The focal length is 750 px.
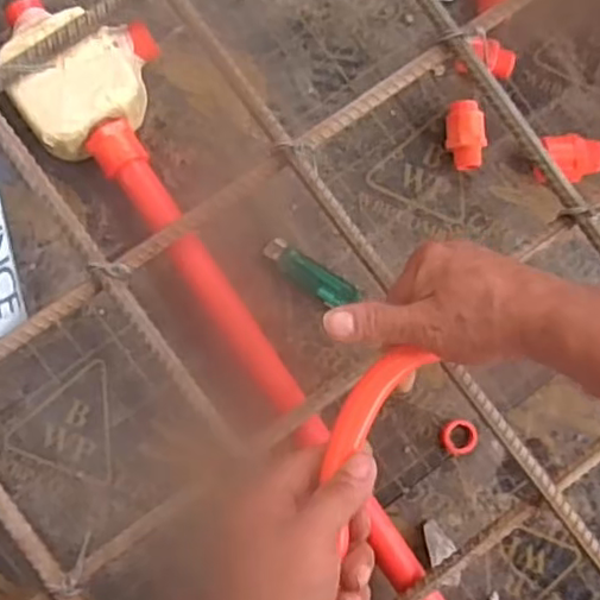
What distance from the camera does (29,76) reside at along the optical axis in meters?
0.523

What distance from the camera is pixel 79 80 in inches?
20.71

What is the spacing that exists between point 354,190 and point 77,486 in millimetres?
305

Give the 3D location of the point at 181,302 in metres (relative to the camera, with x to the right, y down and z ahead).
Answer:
(-0.090, 0.002, 0.571)

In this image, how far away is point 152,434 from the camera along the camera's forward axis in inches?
22.05

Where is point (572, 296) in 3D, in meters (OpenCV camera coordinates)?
(0.142, -0.002, 0.385)

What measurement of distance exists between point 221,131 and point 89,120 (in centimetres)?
9.9

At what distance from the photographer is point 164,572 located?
56.0cm

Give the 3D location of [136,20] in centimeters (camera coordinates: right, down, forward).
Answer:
(-12.3, -21.0, 57.1)

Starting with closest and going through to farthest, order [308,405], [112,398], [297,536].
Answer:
[297,536] → [308,405] → [112,398]

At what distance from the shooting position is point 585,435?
569mm

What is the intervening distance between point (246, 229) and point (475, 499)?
0.885 feet

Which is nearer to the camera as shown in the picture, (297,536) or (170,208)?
(297,536)

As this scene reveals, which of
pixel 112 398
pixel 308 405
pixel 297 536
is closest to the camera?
pixel 297 536

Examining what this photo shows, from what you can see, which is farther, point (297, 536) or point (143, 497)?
point (143, 497)

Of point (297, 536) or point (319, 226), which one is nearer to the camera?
point (297, 536)

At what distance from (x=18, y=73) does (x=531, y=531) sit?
501 millimetres

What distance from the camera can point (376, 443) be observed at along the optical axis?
567mm

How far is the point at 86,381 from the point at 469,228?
1.036 feet

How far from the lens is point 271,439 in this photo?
503 millimetres

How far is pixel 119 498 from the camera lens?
21.94 inches

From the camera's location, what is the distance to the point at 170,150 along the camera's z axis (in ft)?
1.885

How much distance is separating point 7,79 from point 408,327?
0.323 meters
